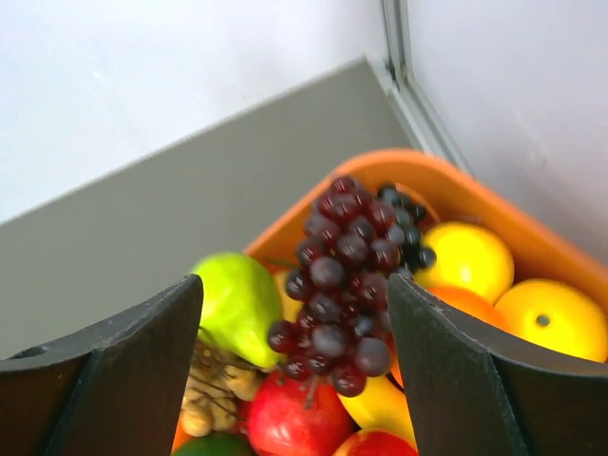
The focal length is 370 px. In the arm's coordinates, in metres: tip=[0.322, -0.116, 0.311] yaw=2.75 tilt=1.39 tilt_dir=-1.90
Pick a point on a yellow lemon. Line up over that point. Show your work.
Yellow lemon: at (473, 261)
Where the gripper would land: (333, 324)
Error right in the picture ≈ 0.089 m
Error up in the picture ≈ 0.056 m
Picture right, in the arm's axes = (cos(yaw), sin(yaw)) = (cos(2.75), sin(2.75)) = (-0.924, 0.382)
Picture up, in the arm's axes = (-sin(yaw), cos(yaw)) = (-0.382, -0.924)
Move = error right × picture right + error up × picture up = 0.089 × (-0.924, 0.382) + 0.056 × (-0.382, -0.924) = (-0.104, -0.018) m
Target = tip + move = (0.322, -0.116) + (-0.104, -0.018) = (0.218, -0.134) m
Length of the move = √((-0.104)² + (-0.018)²) = 0.106 m
Lined up already (within 0.02 m)? 0.106 ≥ 0.02, so no
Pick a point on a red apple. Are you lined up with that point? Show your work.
Red apple: at (283, 427)
Where the gripper would land: (333, 324)
Error right in the picture ≈ -0.050 m
Error up in the picture ≈ -0.049 m
Picture right, in the arm's axes = (cos(yaw), sin(yaw)) = (cos(2.75), sin(2.75)) = (-0.924, 0.382)
Picture up, in the arm's axes = (-sin(yaw), cos(yaw)) = (-0.382, -0.924)
Move = error right × picture right + error up × picture up = -0.050 × (-0.924, 0.382) + (-0.049) × (-0.382, -0.924) = (0.065, 0.026) m
Target = tip + move = (0.322, -0.116) + (0.065, 0.026) = (0.387, -0.090) m
Length of the move = √(0.065² + 0.026²) = 0.070 m
Lined up (within 0.02 m)? 0.070 ≥ 0.02, so no
